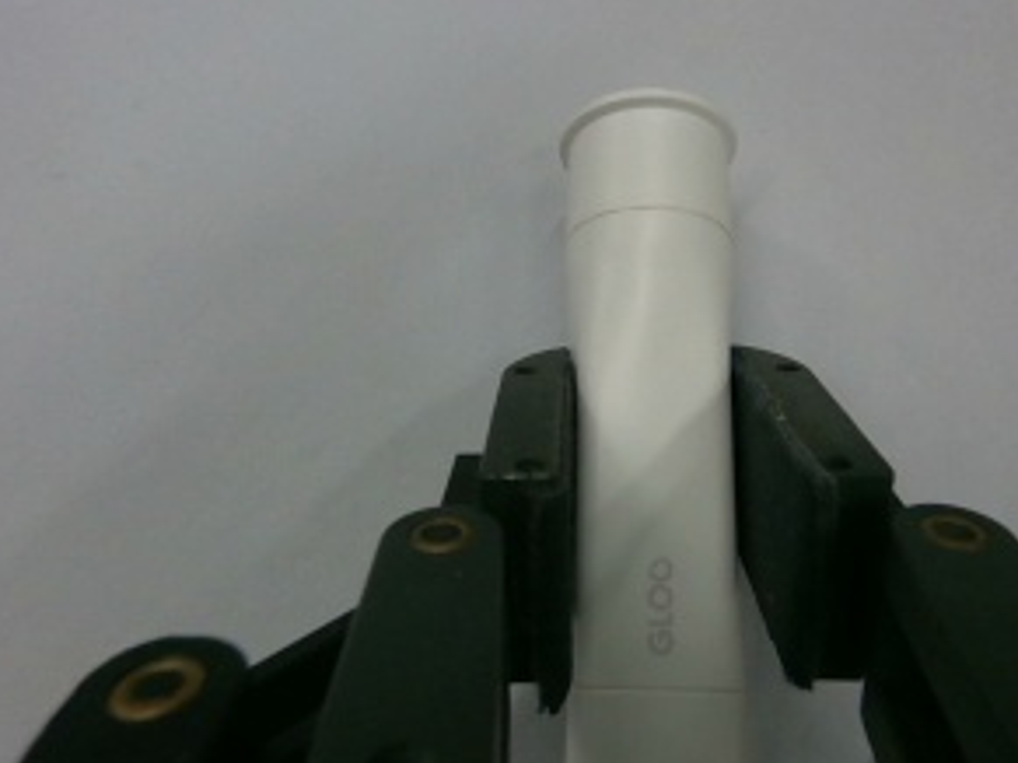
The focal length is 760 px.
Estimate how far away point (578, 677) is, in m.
0.075
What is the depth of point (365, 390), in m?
0.117
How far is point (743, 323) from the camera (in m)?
0.121
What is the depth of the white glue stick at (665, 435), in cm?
8.3
